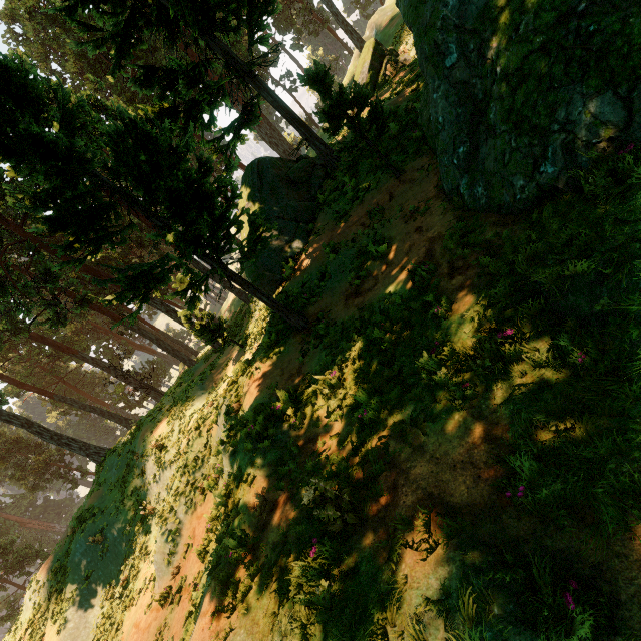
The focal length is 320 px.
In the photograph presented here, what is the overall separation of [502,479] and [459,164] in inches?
231

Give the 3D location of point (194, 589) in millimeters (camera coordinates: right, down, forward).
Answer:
(-3658, 7827, 9328)

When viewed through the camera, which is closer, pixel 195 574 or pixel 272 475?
pixel 272 475

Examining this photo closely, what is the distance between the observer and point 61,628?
15.4 metres

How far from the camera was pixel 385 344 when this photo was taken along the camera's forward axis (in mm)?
5941

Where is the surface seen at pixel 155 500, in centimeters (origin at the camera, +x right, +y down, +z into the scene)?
(-855, 933, 1662)

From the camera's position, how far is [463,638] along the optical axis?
7.53 feet

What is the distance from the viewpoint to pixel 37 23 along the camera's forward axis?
96.9 ft

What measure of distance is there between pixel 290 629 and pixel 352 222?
943 cm

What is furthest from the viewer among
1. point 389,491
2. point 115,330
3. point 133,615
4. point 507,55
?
point 115,330

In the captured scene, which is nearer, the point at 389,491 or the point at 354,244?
the point at 389,491

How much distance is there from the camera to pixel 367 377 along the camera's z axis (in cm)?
599

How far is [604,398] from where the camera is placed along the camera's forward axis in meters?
2.99

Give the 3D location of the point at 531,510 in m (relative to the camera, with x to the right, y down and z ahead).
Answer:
(1.87, 1.68, 2.84)

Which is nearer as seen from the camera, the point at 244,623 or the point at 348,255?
the point at 244,623

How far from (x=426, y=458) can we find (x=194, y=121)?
10641 mm

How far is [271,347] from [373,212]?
5.06 m

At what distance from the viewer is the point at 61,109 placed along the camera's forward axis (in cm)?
681

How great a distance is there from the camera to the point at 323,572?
3963 millimetres

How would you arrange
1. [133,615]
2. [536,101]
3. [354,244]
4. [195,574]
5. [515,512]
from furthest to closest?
[133,615], [195,574], [354,244], [536,101], [515,512]

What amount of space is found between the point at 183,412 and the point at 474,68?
1786 cm

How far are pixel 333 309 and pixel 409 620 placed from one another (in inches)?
271

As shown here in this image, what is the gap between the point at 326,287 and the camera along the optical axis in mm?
9727
